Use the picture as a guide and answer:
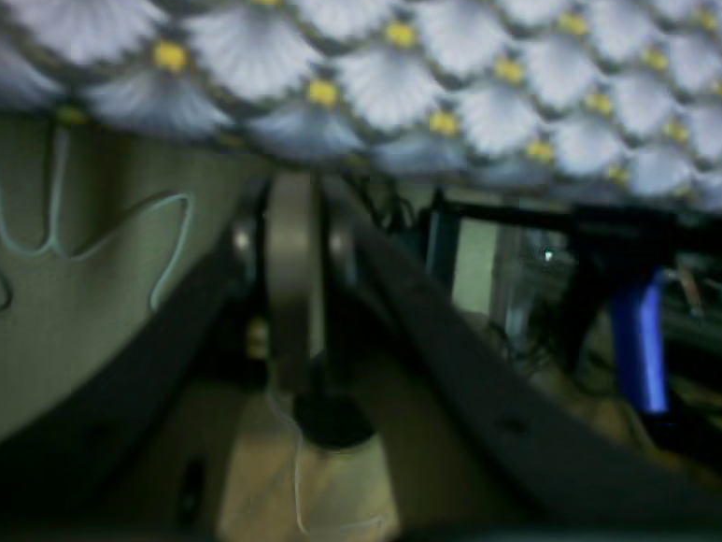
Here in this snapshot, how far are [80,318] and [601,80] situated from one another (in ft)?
2.52

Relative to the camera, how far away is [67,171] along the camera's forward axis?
0.69m

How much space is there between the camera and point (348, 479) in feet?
3.40

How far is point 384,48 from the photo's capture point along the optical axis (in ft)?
0.43

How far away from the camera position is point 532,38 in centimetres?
15.4

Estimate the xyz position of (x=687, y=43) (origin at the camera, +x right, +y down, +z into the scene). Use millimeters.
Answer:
(112, -79, 185)

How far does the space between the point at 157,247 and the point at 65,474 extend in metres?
0.78

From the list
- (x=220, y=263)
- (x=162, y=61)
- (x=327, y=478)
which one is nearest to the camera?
(x=220, y=263)

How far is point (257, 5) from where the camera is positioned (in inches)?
4.59

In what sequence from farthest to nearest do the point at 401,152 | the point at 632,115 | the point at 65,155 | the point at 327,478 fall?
the point at 327,478 > the point at 65,155 > the point at 632,115 > the point at 401,152

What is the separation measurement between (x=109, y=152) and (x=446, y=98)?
0.70 m

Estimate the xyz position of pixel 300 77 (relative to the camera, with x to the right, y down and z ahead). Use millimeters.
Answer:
(-15, -48, 124)

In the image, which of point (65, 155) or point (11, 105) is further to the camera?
point (65, 155)

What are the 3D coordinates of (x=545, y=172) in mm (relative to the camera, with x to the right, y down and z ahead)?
(58, -31, 167)

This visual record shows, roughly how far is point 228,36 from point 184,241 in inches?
28.38

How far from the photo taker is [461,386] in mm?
66

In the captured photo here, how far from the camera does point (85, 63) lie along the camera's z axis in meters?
0.10

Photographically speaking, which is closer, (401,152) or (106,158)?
(401,152)

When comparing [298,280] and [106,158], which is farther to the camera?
[106,158]

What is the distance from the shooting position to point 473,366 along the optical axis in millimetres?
69

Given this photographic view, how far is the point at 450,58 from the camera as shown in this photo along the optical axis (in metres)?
0.14

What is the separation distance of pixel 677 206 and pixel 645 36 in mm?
68

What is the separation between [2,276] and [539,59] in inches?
30.15
